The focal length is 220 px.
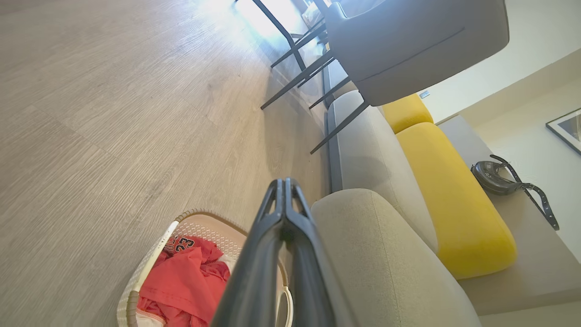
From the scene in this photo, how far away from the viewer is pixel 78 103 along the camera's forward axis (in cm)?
47.8

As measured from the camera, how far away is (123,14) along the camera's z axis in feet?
2.28

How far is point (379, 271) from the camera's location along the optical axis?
0.51m

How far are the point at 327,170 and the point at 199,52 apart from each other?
878 millimetres

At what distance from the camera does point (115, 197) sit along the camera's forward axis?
0.45 meters

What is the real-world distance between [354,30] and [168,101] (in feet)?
2.37

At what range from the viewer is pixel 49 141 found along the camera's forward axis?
15.97 inches

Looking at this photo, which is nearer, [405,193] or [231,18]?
[405,193]

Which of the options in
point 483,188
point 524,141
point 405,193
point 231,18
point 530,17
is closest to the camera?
point 405,193

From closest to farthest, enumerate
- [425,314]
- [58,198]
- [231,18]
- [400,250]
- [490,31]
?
1. [58,198]
2. [425,314]
3. [400,250]
4. [490,31]
5. [231,18]

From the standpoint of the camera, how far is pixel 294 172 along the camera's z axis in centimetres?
102.4

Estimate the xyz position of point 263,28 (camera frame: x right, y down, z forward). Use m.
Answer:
(-0.186, -0.943, 1.642)

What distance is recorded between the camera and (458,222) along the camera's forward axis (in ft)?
4.14

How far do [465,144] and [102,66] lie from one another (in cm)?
241.0

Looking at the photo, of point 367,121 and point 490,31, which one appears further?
point 367,121

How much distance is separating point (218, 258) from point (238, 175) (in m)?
0.30

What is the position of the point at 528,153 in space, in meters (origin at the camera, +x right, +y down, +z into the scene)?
(2.038, -0.014, 1.793)

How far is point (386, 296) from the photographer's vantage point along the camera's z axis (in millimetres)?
468

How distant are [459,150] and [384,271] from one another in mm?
1888

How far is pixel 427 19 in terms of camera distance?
0.73 m

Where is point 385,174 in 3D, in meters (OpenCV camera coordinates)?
(0.441, 0.085, 1.011)

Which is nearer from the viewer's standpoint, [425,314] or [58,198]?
[58,198]

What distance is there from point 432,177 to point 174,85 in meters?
1.63
